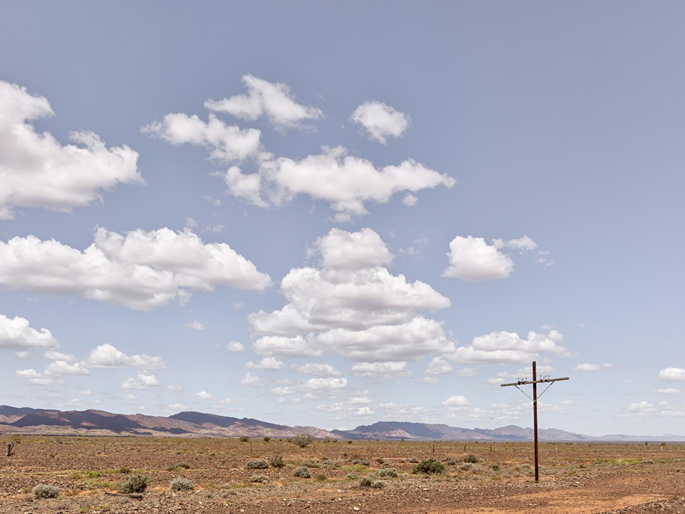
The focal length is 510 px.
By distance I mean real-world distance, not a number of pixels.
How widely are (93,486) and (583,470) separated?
37382mm

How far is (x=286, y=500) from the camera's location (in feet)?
80.3

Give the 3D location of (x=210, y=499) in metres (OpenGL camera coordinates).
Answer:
(-6.34, -11.77, -24.92)

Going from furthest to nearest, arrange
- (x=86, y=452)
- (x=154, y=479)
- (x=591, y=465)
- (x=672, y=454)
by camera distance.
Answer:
(x=672, y=454)
(x=86, y=452)
(x=591, y=465)
(x=154, y=479)

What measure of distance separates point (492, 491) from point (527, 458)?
125 ft

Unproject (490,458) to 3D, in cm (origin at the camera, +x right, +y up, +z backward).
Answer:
(1791, -2436, -6069)

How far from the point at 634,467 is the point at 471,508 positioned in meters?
33.9

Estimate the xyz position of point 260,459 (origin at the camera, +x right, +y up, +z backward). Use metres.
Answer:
(-7.13, -17.84, -45.03)

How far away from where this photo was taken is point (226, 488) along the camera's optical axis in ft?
96.3

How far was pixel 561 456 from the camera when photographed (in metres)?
67.5

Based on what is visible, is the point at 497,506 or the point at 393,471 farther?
the point at 393,471

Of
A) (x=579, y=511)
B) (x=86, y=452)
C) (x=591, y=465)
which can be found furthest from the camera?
(x=86, y=452)

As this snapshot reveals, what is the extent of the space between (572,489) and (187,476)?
2441cm

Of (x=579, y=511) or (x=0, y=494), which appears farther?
(x=0, y=494)

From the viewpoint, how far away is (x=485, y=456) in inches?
2568

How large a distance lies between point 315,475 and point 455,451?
46.9m

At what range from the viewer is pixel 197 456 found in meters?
55.5

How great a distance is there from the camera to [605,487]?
2982 centimetres

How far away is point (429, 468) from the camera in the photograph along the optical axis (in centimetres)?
3925

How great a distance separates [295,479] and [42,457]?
30547 millimetres

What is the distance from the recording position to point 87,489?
93.7ft

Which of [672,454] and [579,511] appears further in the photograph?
[672,454]

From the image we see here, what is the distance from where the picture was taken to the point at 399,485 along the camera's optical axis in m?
29.7
